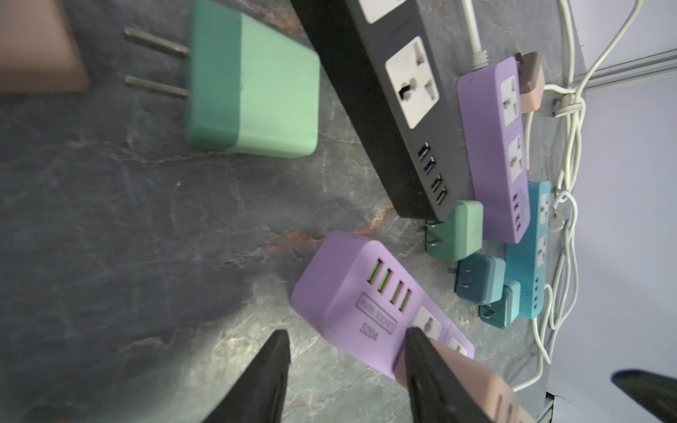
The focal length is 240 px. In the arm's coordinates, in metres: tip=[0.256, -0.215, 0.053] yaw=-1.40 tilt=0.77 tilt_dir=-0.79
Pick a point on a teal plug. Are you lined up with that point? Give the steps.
Teal plug: pixel (480, 276)
Where the gripper would land, going straight down: (325, 333)
Gap right in the picture ~ 0.172 m
Gap up in the picture ~ -0.013 m, ignoring height (the point only appears above the landing spot because of the viewpoint)
Picture right, in the arm's axes = (cos(yaw), sin(yaw)) = (cos(-1.40), sin(-1.40)) = (0.170, -0.985)
Picture up, in the arm's axes = (-sin(yaw), cos(yaw)) = (0.985, 0.170)
Move = gap right * picture right + gap up * picture up = 0.172 * (0.170, -0.985) + (-0.013) * (0.985, 0.170) = (0.016, -0.172) m
Goal = tip + move = (0.256, -0.215) + (0.016, -0.172) = (0.272, -0.387) m
Distance to move = sqrt(0.016**2 + (-0.172)**2) = 0.173 m
Lined up (within 0.02 m)? 0.173 >= 0.02, so no
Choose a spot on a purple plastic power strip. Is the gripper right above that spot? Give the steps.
Purple plastic power strip: pixel (358, 297)
Where the gripper would land, going straight down: (325, 333)
Gap right in the picture ~ 0.017 m
Gap up in the picture ~ 0.011 m
Picture right, in the arm's axes = (cos(yaw), sin(yaw)) = (cos(-1.40), sin(-1.40)) = (0.170, -0.985)
Picture up, in the arm's axes = (-sin(yaw), cos(yaw)) = (0.985, 0.170)
Move = gap right * picture right + gap up * picture up = 0.017 * (0.170, -0.985) + 0.011 * (0.985, 0.170) = (0.014, -0.015) m
Goal = tip + move = (0.256, -0.215) + (0.014, -0.015) = (0.270, -0.230) m
Distance to move = sqrt(0.014**2 + (-0.015)**2) = 0.021 m
Lined up (within 0.02 m)? 0.021 >= 0.02, so no
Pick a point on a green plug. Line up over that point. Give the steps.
Green plug: pixel (452, 237)
Where the gripper would land, going straight down: (325, 333)
Gap right in the picture ~ 0.115 m
Gap up in the picture ~ 0.027 m
Picture right, in the arm's axes = (cos(yaw), sin(yaw)) = (cos(-1.40), sin(-1.40)) = (0.170, -0.985)
Picture up, in the arm's axes = (-sin(yaw), cos(yaw)) = (0.985, 0.170)
Move = gap right * picture right + gap up * picture up = 0.115 * (0.170, -0.985) + 0.027 * (0.985, 0.170) = (0.046, -0.109) m
Goal = tip + move = (0.256, -0.215) + (0.046, -0.109) = (0.302, -0.324) m
Distance to move = sqrt(0.046**2 + (-0.109)**2) = 0.118 m
Already lined up (within 0.02 m)? 0.118 >= 0.02, so no
